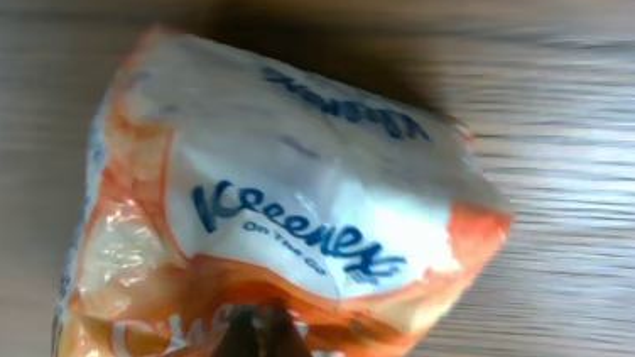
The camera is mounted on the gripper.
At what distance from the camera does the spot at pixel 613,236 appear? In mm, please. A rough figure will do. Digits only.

98

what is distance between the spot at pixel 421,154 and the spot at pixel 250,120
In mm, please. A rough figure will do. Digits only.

25

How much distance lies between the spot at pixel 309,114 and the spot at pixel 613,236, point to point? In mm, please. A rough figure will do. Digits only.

59

